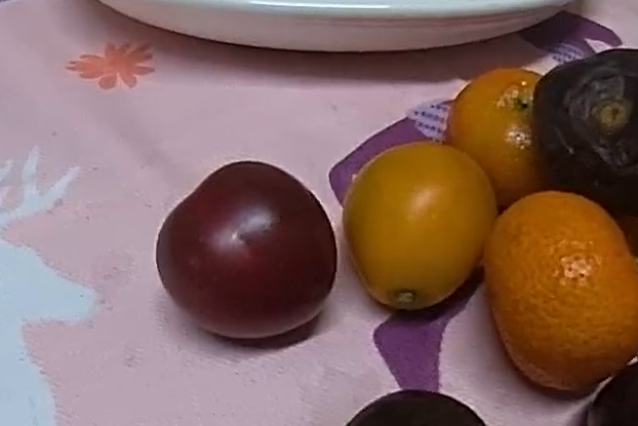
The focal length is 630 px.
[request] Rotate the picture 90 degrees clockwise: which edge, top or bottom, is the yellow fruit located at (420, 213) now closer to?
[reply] Bottom
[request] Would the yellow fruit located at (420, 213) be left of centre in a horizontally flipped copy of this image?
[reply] Yes
